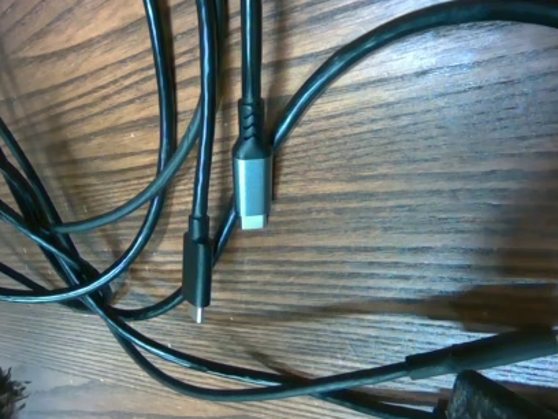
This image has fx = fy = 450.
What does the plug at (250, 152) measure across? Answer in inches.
0.4 in
